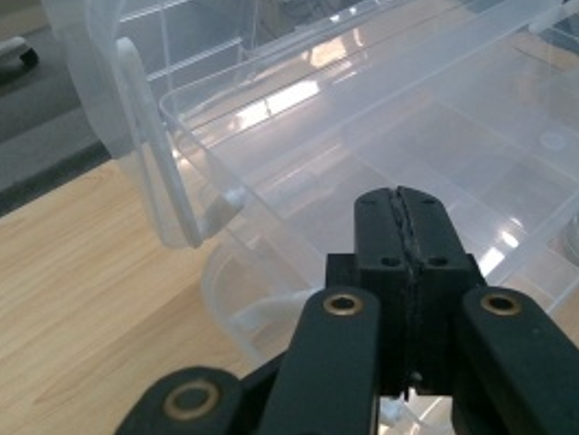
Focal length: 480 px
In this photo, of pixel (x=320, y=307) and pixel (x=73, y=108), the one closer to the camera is pixel (x=320, y=307).
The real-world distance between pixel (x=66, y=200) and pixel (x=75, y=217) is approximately 2.5 centimeters.
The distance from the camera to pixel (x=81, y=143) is 142.0 centimeters.
